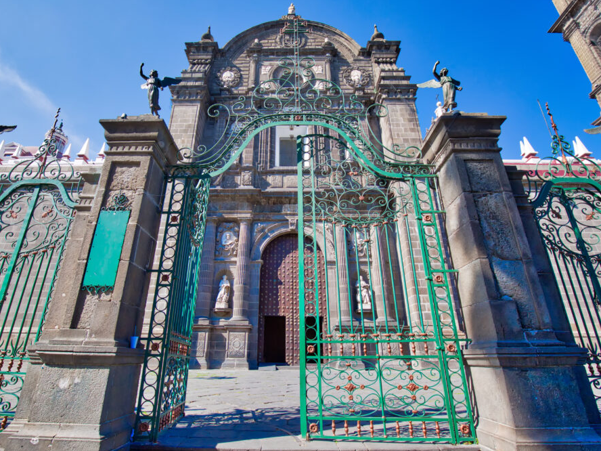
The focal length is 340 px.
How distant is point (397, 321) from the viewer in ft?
14.5

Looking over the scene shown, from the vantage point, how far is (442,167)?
187 inches

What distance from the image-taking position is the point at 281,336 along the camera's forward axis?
16.3 m

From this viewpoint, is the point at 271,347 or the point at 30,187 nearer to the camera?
the point at 30,187

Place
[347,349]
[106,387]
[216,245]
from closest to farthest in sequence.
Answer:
1. [106,387]
2. [347,349]
3. [216,245]

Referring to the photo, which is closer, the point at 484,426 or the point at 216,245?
the point at 484,426

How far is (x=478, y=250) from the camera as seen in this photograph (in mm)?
4034

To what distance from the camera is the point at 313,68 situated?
52.9 feet

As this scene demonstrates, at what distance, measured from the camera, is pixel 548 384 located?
3.43 meters

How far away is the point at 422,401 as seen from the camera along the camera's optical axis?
244 inches

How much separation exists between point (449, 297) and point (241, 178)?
10.7m

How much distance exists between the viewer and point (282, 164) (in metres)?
14.7

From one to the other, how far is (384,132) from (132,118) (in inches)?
457

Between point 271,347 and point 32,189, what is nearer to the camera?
point 32,189

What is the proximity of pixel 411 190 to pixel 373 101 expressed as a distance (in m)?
11.7

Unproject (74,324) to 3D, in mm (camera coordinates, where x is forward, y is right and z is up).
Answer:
(3493, -2442, -1058)

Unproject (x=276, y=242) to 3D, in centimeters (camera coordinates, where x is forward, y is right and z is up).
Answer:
(1318, -97, -64)

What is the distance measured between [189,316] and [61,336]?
189 cm

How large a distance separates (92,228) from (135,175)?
0.83 metres

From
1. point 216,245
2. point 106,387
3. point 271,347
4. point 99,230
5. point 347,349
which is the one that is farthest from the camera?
point 271,347

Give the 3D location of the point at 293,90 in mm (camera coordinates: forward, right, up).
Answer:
(6308, -147, 2544)

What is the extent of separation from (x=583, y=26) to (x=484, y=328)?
2947cm

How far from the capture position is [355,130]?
5669mm
